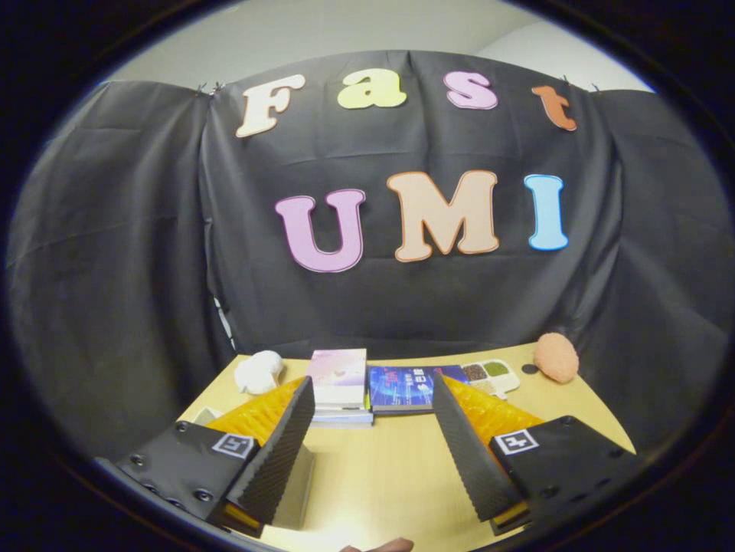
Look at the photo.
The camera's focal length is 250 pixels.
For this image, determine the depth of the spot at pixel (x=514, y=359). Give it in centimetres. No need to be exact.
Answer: 66 cm
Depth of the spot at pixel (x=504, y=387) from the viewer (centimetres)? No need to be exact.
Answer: 52 cm
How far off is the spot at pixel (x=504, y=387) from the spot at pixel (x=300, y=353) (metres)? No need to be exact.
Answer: 0.78 m
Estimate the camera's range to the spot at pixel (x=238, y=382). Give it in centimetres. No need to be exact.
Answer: 60 cm
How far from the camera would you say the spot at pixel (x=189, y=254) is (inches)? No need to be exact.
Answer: 31 in
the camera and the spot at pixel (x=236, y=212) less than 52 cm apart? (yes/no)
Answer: no
